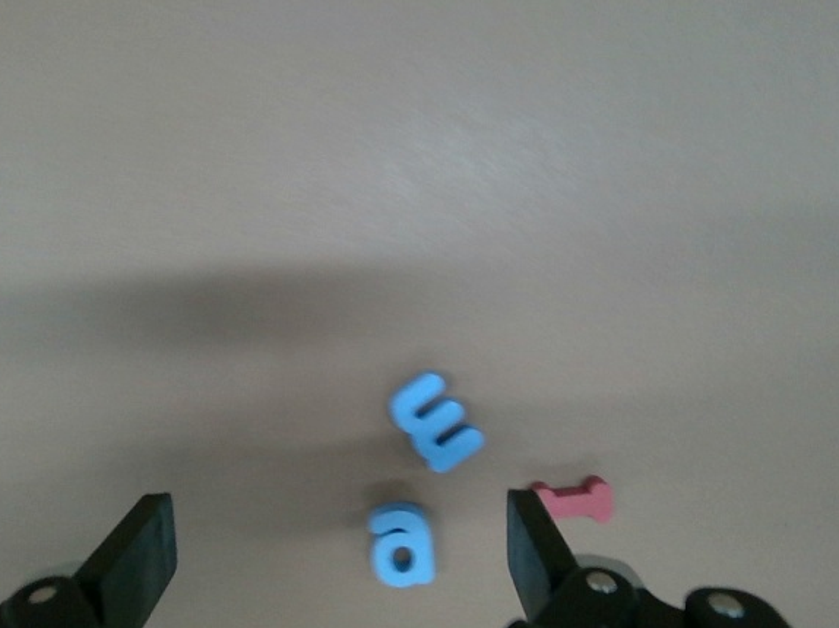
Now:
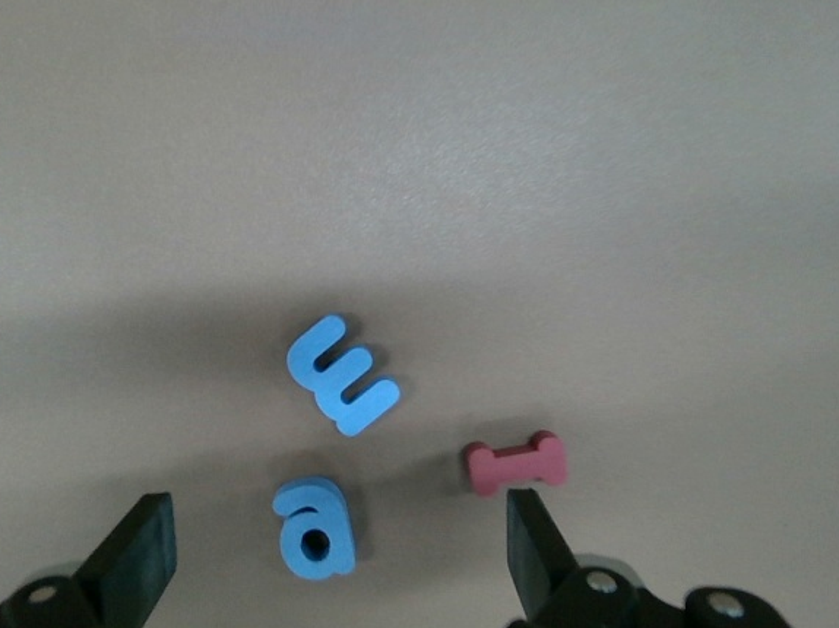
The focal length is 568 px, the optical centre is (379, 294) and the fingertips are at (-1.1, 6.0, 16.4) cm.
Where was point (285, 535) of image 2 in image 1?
[376, 549]
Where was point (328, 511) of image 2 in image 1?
[416, 533]
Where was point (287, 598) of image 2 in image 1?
[373, 600]
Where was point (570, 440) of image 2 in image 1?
[615, 484]
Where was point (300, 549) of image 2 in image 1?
[389, 562]
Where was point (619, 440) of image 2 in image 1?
[654, 486]
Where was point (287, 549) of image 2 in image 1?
[376, 561]
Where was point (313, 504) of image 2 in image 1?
[404, 526]
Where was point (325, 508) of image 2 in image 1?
[414, 530]
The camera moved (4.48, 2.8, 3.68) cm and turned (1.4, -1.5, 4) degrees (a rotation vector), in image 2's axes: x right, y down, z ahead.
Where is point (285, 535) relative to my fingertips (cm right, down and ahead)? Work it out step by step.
Match in image 1: (376, 549)
Lens distortion: small
With the camera's turn undone = (376, 549) rotated by (-1.4, 1.5, -4) degrees = (409, 565)
Disparity in x = 409 - 285 = 124 px
Pixels from centre = 409 - 379 = 30 px
Depth = (focal length * move right - pixels from centre * move ahead) / disparity = (568 * 4.48 - 30 * 3.68) / 124 = (2544.64 - 110.4) / 124 = 2434.24 / 124 = 19.6 cm
Right of the camera = (x - centre x) * depth / focal length = (285 - 379) * 19.6 / 568 = -3.2 cm
Down from the camera = (y - centre y) * depth / focal length = (535 - 294) * 19.6 / 568 = 8.3 cm
Offset = (right, down, depth) - fingertips = (-3.2, 8.3, 19.6) - (-1.1, 6.0, 16.4) = (-2.1, 2.3, 3.2) cm
If I closed now, would that point be between the fingertips? no
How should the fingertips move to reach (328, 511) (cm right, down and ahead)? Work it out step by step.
Match in image 1: (416, 533)
Lens distortion: small
With the camera's turn undone = (416, 533) rotated by (-1.4, 1.5, -4) degrees = (449, 546)
Disparity in x = 449 - 328 = 121 px
Pixels from centre = 449 - 379 = 70 px
Depth = (focal length * move right - pixels from centre * move ahead) / disparity = (568 * 4.48 - 70 * 3.68) / 121 = (2544.64 - 257.6) / 121 = 2287.04 / 121 = 18.9 cm
Right of the camera = (x - centre x) * depth / focal length = (328 - 379) * 18.9 / 568 = -1.7 cm
Down from the camera = (y - centre y) * depth / focal length = (511 - 294) * 18.9 / 568 = 7.2 cm
Offset = (right, down, depth) - fingertips = (-1.7, 7.2, 18.9) - (-1.1, 6.0, 16.4) = (-0.6, 1.2, 2.5) cm
If I closed now, would that point be between the fingertips? no
